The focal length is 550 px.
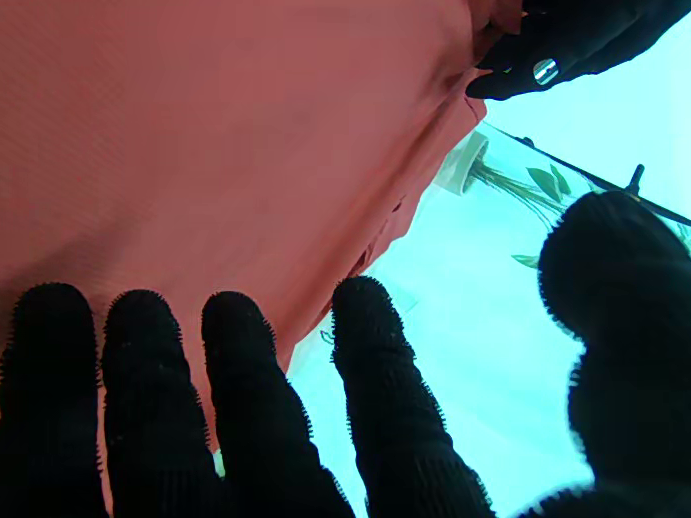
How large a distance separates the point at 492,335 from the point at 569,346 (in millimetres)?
101

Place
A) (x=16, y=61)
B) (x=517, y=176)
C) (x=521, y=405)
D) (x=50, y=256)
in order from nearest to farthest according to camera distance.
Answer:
(x=16, y=61), (x=50, y=256), (x=521, y=405), (x=517, y=176)

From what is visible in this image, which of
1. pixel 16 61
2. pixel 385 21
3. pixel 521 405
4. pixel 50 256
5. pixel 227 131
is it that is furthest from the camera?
pixel 521 405

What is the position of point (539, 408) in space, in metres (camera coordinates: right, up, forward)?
(0.215, -0.168, 0.635)

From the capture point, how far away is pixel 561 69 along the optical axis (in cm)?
37.7

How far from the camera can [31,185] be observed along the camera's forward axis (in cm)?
11.1

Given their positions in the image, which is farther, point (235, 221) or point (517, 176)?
point (517, 176)

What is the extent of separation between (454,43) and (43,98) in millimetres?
361

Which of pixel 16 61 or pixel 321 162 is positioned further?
pixel 321 162

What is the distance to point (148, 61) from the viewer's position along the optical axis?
0.127 metres

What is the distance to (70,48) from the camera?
103 millimetres

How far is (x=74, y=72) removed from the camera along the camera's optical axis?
0.107 meters

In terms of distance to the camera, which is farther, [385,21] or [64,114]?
[385,21]

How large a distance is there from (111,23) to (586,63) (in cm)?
35.1

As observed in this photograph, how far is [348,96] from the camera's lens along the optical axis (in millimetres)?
273

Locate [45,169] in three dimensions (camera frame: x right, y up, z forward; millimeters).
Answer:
(-65, 19, 113)

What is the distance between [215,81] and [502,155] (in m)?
1.017

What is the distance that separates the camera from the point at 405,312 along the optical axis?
70.9cm

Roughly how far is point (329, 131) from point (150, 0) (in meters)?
0.162

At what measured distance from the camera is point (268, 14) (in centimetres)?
16.6

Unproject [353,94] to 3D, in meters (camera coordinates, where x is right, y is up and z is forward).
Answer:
(0.003, 0.083, 0.280)

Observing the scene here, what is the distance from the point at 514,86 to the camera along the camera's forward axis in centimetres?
39.9
